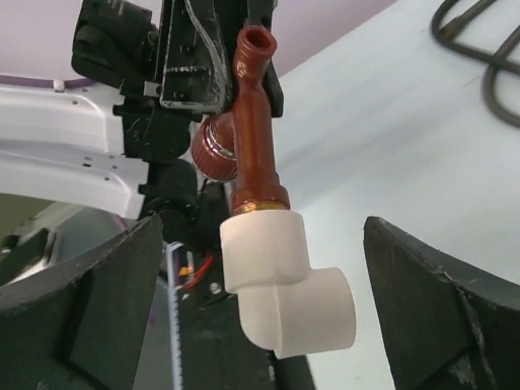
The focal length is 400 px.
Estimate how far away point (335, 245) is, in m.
0.466
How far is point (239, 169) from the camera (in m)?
0.185
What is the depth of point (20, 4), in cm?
58.7
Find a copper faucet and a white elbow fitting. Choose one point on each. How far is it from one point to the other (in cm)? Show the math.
Copper faucet: at (248, 132), depth ≈ 18.8 cm
White elbow fitting: at (296, 308), depth ≈ 15.2 cm
Difference across the image ≈ 7.5 cm
Depth difference = 18.8 - 15.2 = 3.6 cm
Total distance = √(difference across the image² + depth difference²) = √(7.5² + 3.6²) = 8.3 cm
